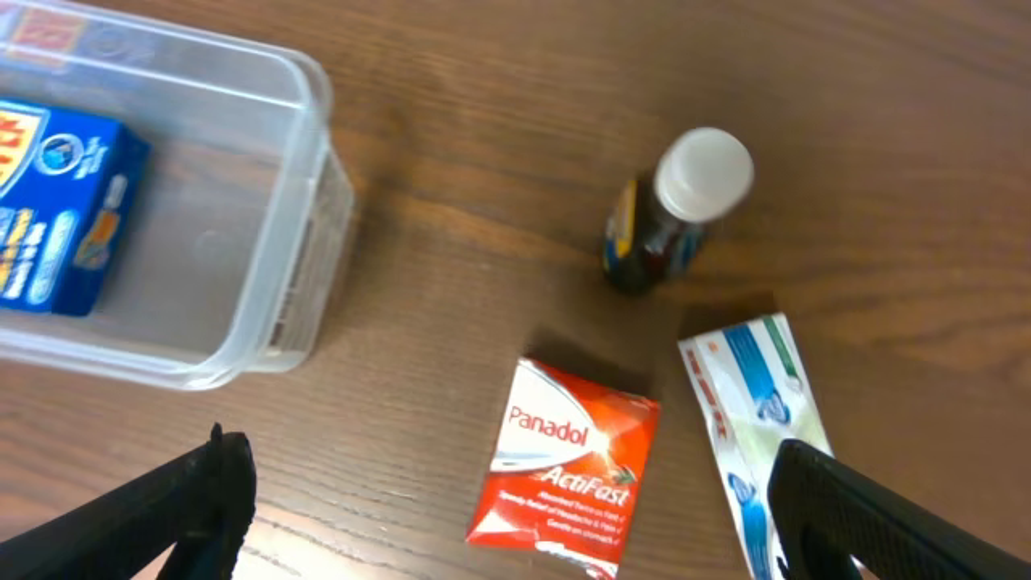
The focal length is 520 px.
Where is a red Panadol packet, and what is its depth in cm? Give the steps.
Location: (567, 468)
Endpoints: (496, 450), (637, 491)
Size in pixels = sqrt((637 - 496)**2 + (491 - 450)**2) = 147 px
Actual size ~ 6.7 cm
Distance from the camera = focal length * actual size / size in pixels = 520 * 6.7 / 147 = 23.7 cm
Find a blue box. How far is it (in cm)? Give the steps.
Location: (58, 203)
Endpoints: (75, 111), (75, 314)
Size in pixels = 314 - 111 = 203 px
Actual size ~ 10.1 cm
Distance from the camera = focal length * actual size / size in pixels = 520 * 10.1 / 203 = 25.9 cm
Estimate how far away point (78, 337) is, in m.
0.27
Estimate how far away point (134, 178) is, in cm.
27.8
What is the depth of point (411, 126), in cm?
30.6
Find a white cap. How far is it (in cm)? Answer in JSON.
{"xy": [677, 210], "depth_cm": 19.5}
